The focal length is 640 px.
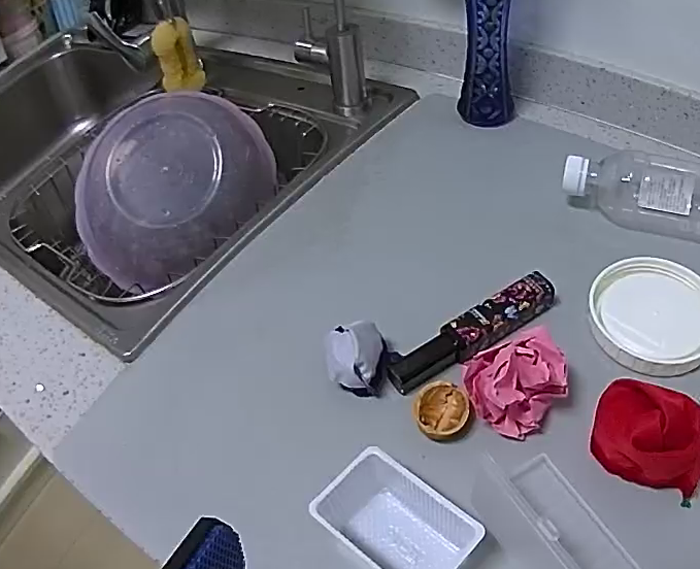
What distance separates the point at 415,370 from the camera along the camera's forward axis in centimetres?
39.1

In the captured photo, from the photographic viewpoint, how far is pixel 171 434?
404 mm

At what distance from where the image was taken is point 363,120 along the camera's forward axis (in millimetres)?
627

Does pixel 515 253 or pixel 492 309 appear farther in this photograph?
pixel 515 253

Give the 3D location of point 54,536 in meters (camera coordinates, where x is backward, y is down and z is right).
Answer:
(-1.267, 0.537, -0.713)

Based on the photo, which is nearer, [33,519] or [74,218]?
[74,218]

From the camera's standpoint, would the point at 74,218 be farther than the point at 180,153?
Yes

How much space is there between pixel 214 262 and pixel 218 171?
0.309ft

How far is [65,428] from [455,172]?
38.1 cm

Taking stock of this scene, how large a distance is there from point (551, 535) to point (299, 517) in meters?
0.144

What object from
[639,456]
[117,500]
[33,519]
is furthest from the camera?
[33,519]

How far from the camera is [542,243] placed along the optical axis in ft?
1.548

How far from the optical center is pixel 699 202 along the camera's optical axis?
0.468 meters

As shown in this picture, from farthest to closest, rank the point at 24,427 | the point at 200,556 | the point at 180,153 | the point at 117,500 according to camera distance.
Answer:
the point at 180,153 → the point at 24,427 → the point at 117,500 → the point at 200,556

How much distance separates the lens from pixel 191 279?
495 millimetres

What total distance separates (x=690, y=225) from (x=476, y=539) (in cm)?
31.5

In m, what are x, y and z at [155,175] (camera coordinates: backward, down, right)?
(-0.542, -0.097, -0.176)

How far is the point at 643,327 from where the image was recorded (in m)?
0.391

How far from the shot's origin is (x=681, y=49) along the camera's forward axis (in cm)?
48.2

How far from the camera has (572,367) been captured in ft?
1.281

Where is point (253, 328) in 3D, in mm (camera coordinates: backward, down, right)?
(-456, 30, -71)

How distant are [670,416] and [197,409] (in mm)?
297

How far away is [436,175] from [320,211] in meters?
0.106
